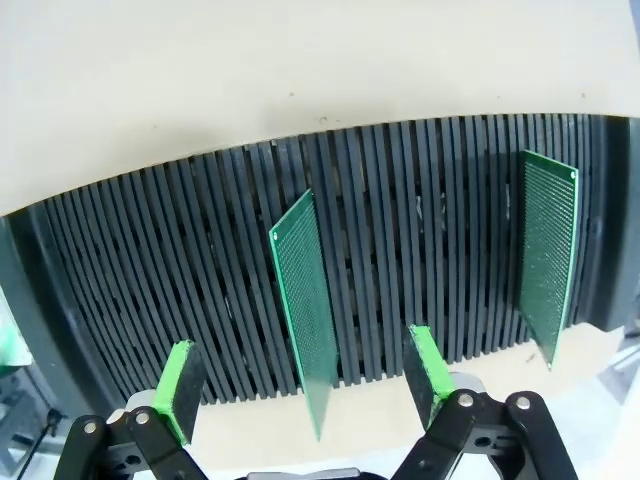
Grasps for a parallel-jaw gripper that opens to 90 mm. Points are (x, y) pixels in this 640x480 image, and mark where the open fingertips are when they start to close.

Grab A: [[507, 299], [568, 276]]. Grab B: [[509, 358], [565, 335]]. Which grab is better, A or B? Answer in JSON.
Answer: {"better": "A", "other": "off_balance"}

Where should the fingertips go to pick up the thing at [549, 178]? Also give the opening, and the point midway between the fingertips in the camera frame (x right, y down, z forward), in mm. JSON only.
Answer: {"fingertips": [[502, 242], [575, 267]], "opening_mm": 65, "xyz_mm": [129, 4, 185]}

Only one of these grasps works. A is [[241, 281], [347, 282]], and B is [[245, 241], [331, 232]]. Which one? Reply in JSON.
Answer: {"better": "A", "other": "off_balance"}

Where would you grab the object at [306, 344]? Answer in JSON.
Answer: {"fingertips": [[273, 328], [335, 318]]}

